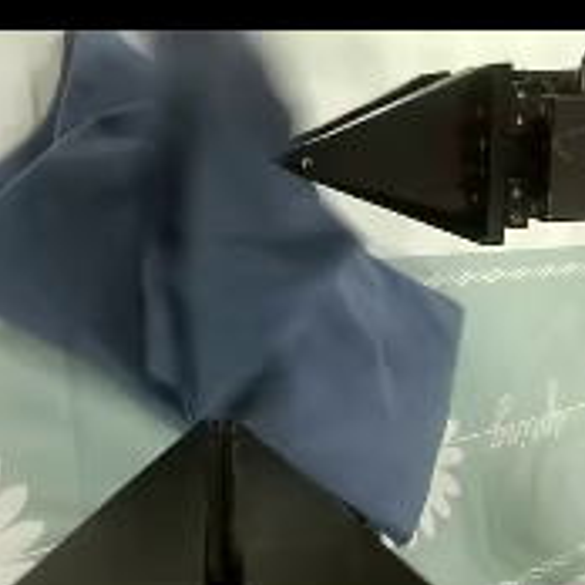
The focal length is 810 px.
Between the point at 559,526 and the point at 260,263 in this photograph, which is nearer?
the point at 260,263

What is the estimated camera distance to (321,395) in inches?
19.92

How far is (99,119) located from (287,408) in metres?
0.200

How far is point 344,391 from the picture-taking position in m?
0.519

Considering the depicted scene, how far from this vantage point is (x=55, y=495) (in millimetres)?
386

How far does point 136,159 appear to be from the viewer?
443mm

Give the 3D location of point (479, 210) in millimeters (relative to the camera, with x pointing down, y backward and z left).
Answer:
(-33, -330, -74)

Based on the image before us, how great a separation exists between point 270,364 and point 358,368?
7.2 centimetres

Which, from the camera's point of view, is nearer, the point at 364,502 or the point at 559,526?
the point at 364,502

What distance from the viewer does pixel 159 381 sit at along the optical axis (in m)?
0.434

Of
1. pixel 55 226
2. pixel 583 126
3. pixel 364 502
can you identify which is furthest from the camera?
pixel 364 502

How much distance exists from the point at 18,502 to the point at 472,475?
33.8 centimetres

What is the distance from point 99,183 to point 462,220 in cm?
19.6

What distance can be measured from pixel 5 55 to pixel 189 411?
0.209m

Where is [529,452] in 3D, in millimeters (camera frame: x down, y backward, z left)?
(124, -633, -183)

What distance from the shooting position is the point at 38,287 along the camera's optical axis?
0.396 metres

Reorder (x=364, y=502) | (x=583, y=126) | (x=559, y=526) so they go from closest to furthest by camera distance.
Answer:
(x=583, y=126), (x=364, y=502), (x=559, y=526)

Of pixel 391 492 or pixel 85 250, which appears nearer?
pixel 85 250

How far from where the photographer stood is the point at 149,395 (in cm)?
42.8

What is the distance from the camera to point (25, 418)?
0.382 meters

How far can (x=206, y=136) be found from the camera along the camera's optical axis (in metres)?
0.476

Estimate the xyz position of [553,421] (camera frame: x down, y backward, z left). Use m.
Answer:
(0.104, -0.658, -0.208)

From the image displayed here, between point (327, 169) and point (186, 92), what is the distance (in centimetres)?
17.2
